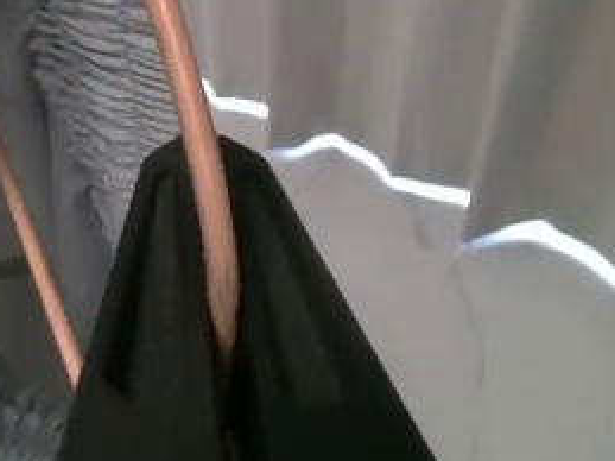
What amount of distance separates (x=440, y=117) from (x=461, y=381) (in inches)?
17.66

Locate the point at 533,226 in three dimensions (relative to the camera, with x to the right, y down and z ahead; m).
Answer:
(0.379, -0.010, 1.452)

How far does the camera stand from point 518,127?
50.73 inches

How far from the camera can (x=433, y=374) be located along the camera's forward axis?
1281 millimetres

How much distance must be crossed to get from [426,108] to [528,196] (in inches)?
8.78

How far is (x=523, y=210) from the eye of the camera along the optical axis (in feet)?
4.69

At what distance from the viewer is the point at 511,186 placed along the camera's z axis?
1.38 meters

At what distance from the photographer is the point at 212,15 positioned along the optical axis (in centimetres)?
153.1

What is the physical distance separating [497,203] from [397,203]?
186mm

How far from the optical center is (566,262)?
143.6 centimetres

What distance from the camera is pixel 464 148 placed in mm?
1430

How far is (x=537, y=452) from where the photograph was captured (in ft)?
3.97

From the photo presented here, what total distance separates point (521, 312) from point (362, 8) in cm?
57.3

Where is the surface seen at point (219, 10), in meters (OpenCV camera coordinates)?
(-0.175, -0.439, 1.506)

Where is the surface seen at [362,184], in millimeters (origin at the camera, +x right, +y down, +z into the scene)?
(97, -92, 1543)

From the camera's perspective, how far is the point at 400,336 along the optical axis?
132.3cm
